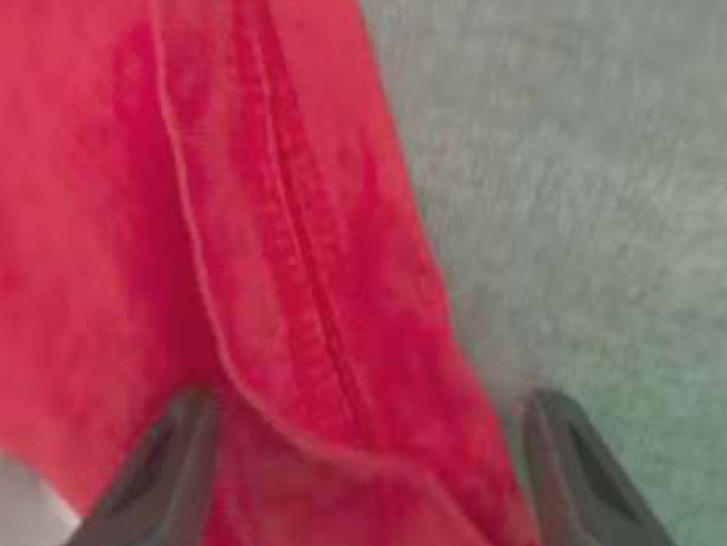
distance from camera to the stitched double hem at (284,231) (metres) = 0.11
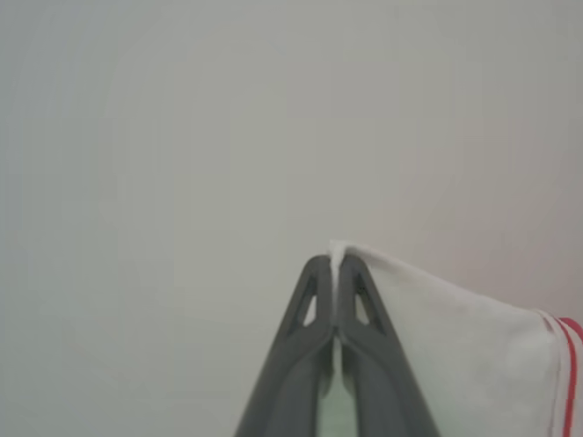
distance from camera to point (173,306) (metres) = 0.25
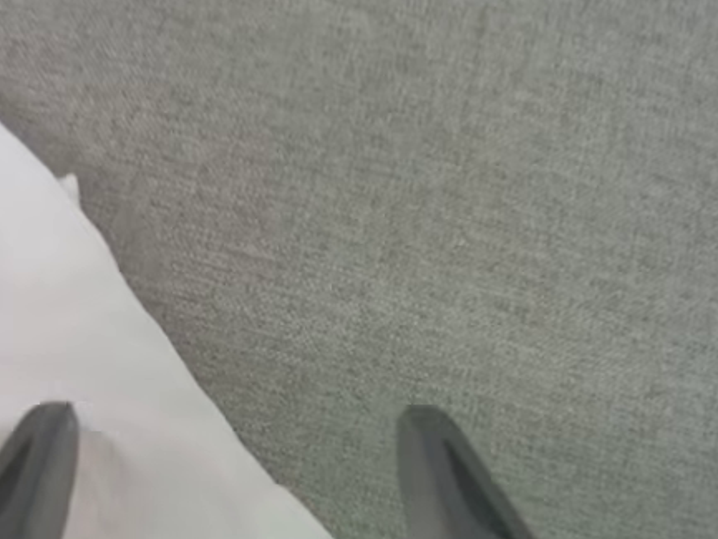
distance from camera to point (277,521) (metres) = 0.13
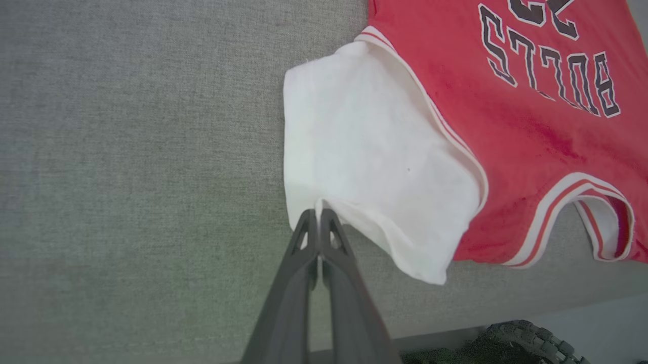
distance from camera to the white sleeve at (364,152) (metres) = 0.13
